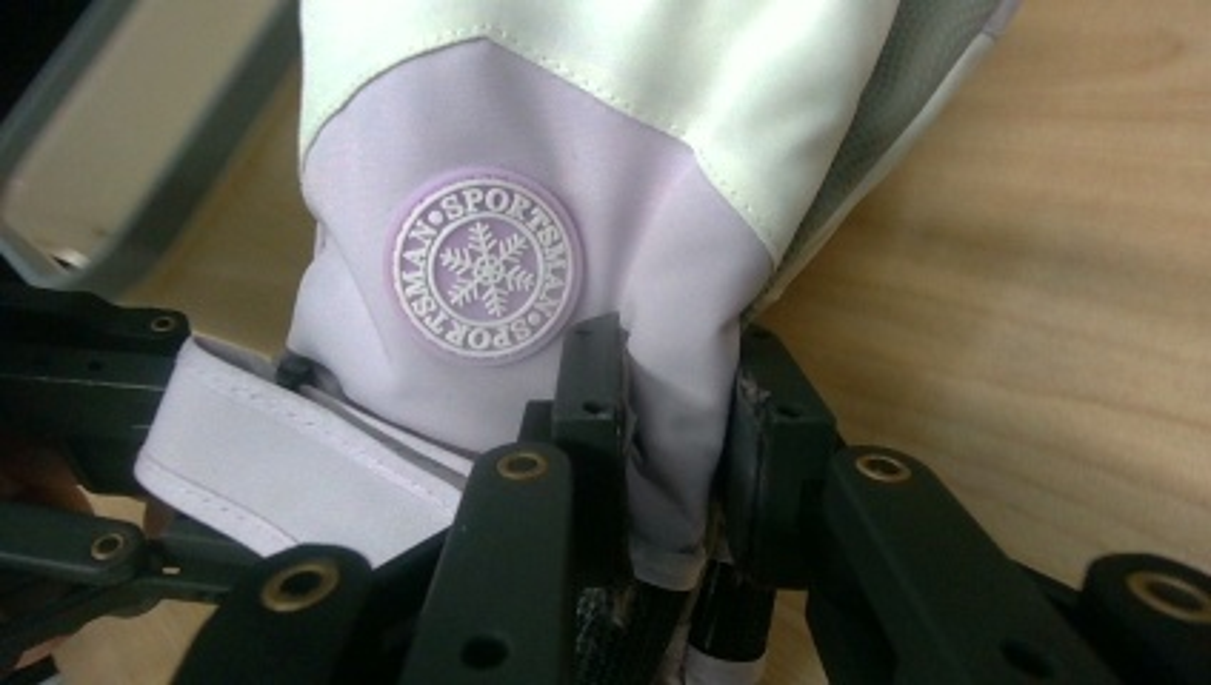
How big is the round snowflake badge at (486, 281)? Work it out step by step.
Real size ≈ 2.6 cm
Edge pixels: (486, 172), (486, 361)
Size in the image = 361 − 172 = 189 px
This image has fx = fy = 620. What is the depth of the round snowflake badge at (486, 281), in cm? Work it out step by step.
Distance = focal length × real size / size in the image = 620 × 2.6 / 189 = 8.5 cm
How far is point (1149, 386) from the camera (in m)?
0.132
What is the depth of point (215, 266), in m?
0.214
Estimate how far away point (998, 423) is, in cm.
14.2
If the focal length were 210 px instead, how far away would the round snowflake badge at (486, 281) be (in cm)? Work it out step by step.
Distance = focal length × real size / size in the image = 210 × 2.6 / 189 = 2.9 cm
